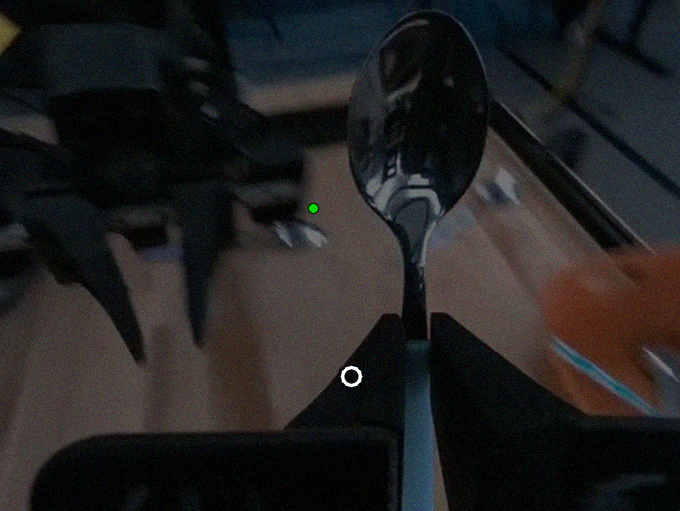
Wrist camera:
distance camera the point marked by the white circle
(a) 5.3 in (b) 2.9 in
b
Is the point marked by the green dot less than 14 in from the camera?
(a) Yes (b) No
b
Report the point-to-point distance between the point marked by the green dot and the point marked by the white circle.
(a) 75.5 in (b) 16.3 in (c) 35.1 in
b
